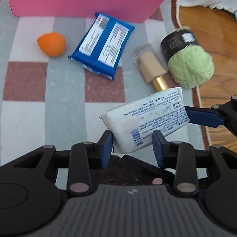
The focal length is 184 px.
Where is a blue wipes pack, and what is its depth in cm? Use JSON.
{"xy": [103, 45], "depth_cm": 32.0}
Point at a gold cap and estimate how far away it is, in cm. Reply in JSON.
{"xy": [161, 83], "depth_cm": 33.0}
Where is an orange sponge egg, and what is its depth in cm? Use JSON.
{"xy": [51, 44], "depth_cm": 26.9}
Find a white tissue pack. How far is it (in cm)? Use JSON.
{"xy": [149, 118], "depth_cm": 14.4}
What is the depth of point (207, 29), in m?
0.502
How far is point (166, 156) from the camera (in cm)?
9.7
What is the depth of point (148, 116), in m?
0.144
